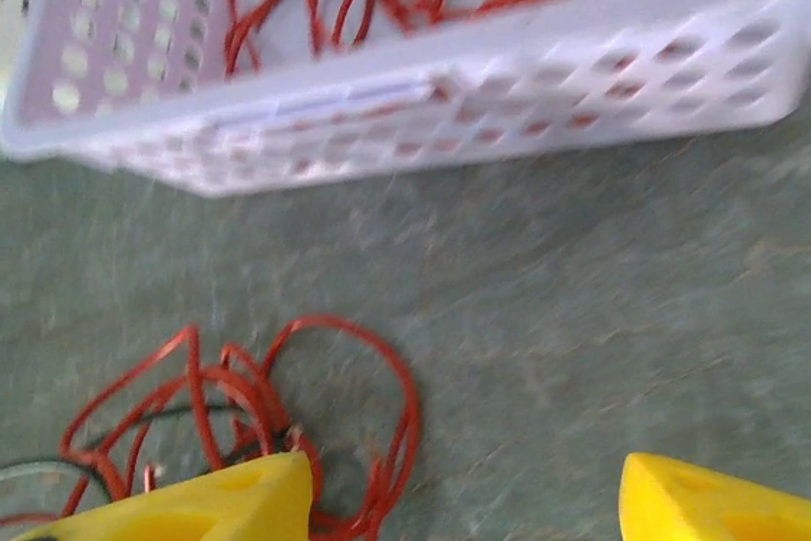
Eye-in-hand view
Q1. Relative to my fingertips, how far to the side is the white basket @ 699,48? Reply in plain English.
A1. For the fingers to line up with the white basket @ 699,48, the hand should shift 2 inches to the right.

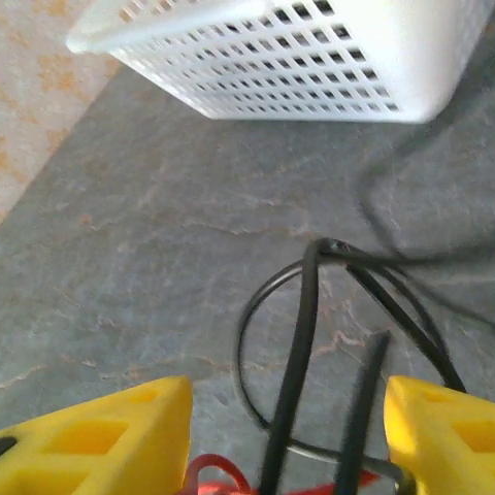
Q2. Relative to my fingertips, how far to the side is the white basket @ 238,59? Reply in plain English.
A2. For the fingers to line up with the white basket @ 238,59, the hand should shift 1 inch to the left.

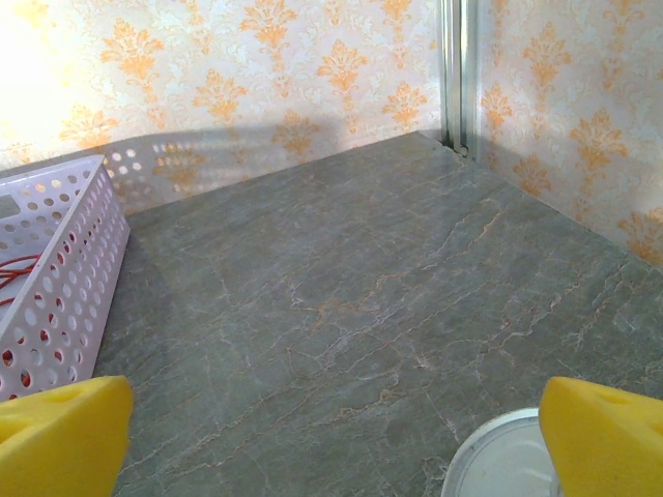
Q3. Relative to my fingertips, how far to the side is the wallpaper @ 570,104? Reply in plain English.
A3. For the fingers to line up with the wallpaper @ 570,104, the hand should shift 8 inches to the right.

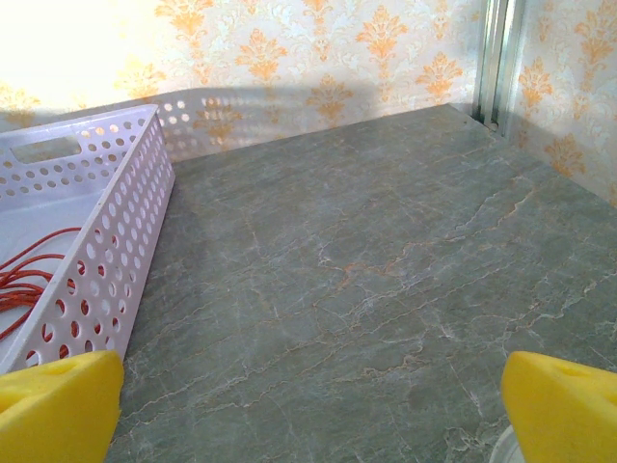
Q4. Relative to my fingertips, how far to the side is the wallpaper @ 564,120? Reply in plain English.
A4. For the fingers to line up with the wallpaper @ 564,120, the hand should shift 10 inches to the right.

